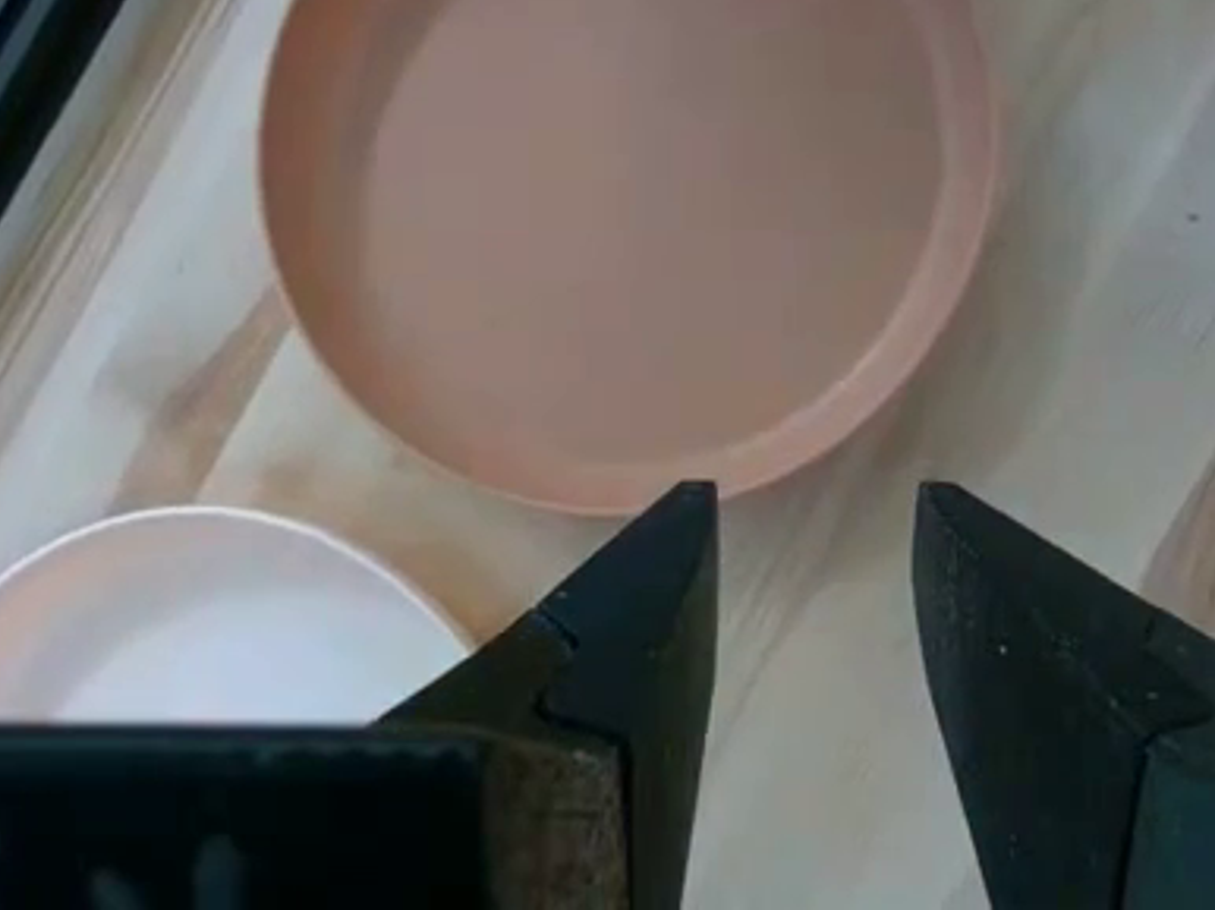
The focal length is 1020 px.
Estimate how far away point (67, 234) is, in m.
0.289
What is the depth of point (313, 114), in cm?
27.2
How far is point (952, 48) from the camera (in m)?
0.257
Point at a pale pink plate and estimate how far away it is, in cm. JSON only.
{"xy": [199, 609], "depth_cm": 27.6}
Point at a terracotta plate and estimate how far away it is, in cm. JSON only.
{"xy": [631, 140], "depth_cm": 27.0}
